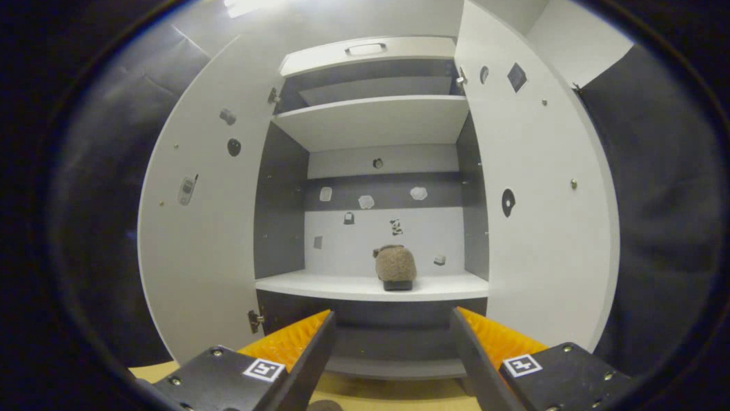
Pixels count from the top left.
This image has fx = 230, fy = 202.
Any idea how far point <218, 322> is from the white two-door shoe cabinet seen at <375, 175>?
=> 61.8 centimeters
Estimate how far from the lens point <218, 322> is.
=> 27.8 centimeters
From this vantage point, how far off is the white two-door shoe cabinet seen at <375, 175>?
=> 70.3 centimeters
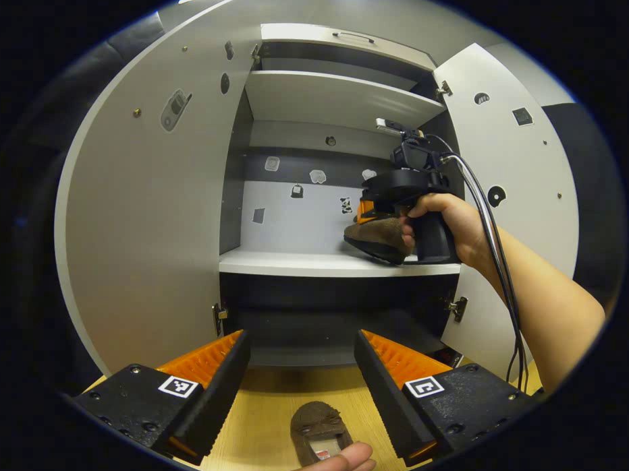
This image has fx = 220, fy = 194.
Any idea how far point <135, 288> is from the shoe seen at <377, 238>?
=> 36.7 centimeters
Estimate how far from the lens the shoe seen at <377, 238> is.
=> 38.4 centimeters
From this vantage point, how far off is point <148, 262>?
=> 12.2 centimeters
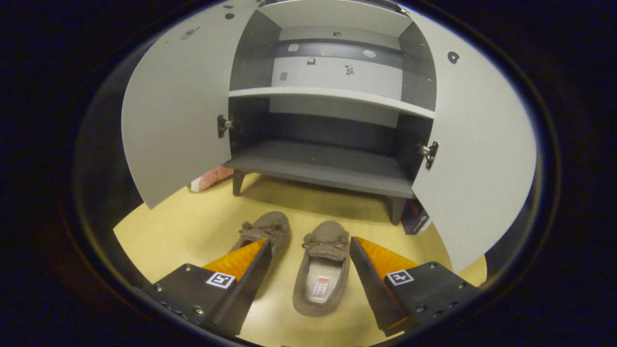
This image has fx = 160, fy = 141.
Any idea how far the yellow floor seen at <183, 231> is from the shoe cabinet seen at <328, 166>?
=> 43.3 centimeters
Estimate how far from the lens the yellow floor seen at <183, 231> is.
=> 27.4 centimeters
From this vantage point, how far off is point <320, 154>?
=> 46.4 centimeters
